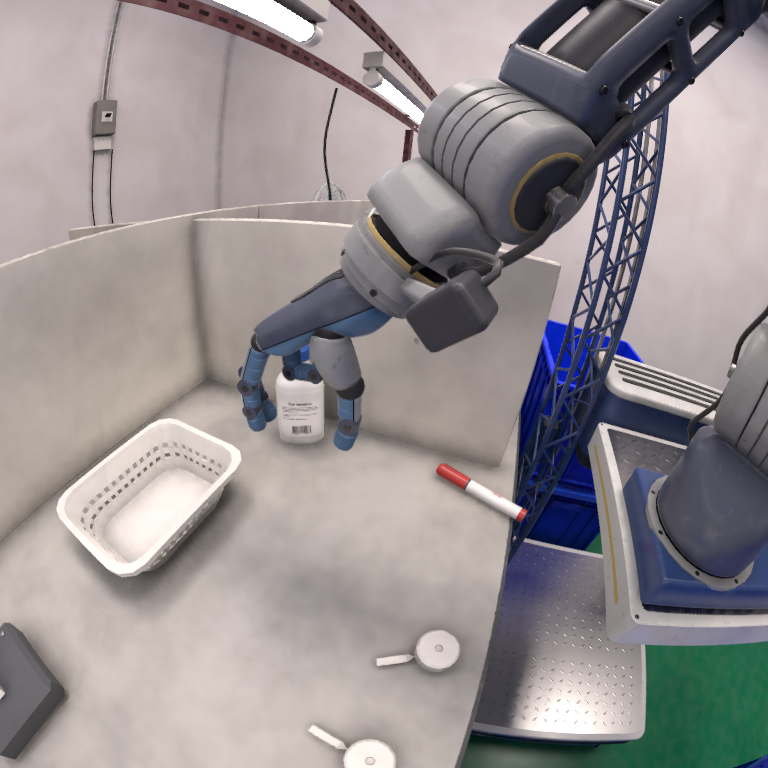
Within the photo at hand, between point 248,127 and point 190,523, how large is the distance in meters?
2.487

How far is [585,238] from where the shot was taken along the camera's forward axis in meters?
1.557

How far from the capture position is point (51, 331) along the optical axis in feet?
1.003

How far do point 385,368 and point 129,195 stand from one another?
2.053 meters

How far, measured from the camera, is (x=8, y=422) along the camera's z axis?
0.261 metres

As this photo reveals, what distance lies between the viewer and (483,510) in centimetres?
43.1

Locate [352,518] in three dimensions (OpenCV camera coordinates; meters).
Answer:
(-0.037, 0.160, 0.406)

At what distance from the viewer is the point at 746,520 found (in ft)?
0.572

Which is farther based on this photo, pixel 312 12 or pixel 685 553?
pixel 312 12

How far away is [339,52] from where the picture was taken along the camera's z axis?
1.449 m

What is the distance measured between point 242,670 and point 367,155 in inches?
84.81

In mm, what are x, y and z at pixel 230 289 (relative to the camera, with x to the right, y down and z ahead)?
(-243, -150, 520)

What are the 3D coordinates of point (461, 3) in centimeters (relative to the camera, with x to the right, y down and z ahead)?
(41.6, -204.3, 111.0)

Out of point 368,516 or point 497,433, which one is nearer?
point 368,516

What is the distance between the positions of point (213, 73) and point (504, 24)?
1.854 metres

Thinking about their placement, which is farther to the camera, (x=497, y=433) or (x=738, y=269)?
(x=738, y=269)

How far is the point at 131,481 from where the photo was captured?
39.4 cm

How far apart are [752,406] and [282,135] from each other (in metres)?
2.451

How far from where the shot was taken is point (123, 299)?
0.407 meters

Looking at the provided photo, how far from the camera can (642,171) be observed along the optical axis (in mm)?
373

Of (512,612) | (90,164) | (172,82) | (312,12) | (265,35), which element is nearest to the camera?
(312,12)

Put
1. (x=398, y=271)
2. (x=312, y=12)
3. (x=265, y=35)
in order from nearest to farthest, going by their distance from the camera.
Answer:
(x=398, y=271) → (x=312, y=12) → (x=265, y=35)

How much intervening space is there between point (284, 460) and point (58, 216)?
6.106 feet
